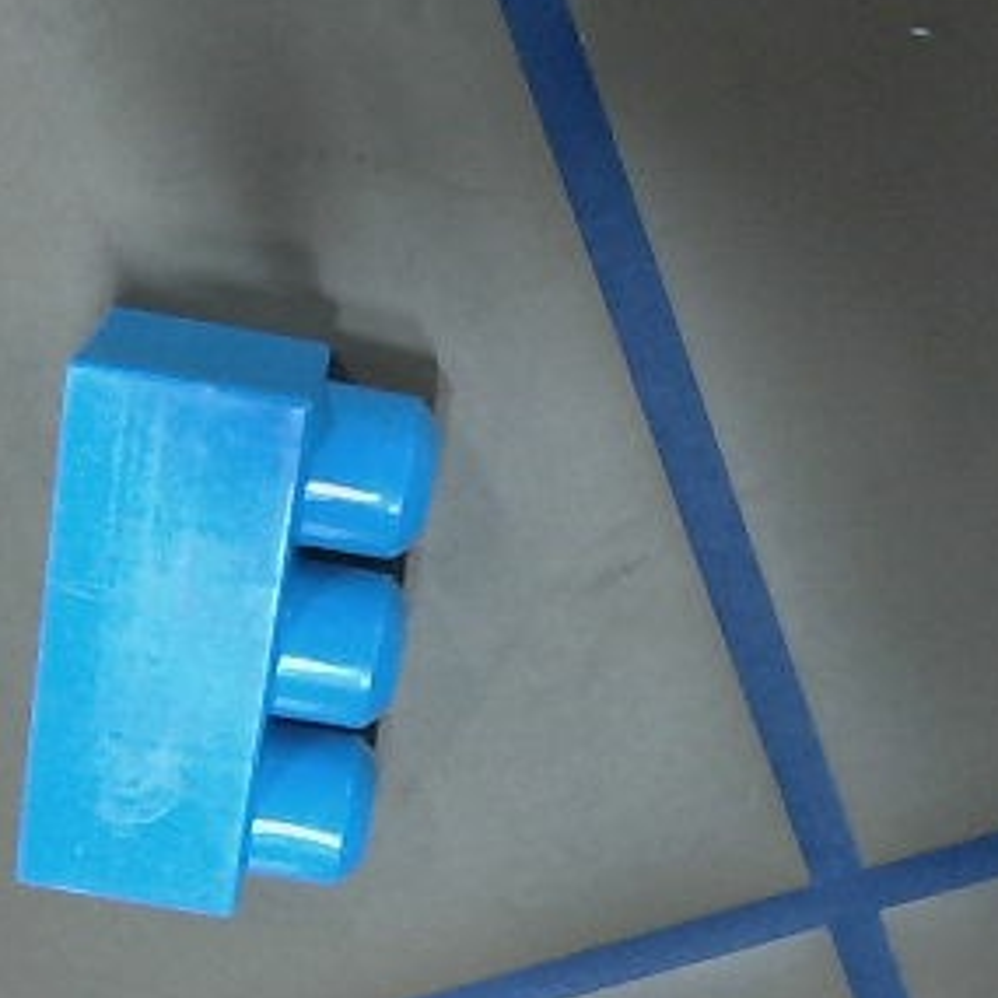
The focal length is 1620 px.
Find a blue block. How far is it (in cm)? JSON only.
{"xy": [215, 674], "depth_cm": 23.0}
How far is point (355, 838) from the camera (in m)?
0.246
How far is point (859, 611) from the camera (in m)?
0.263
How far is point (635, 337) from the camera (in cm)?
24.6
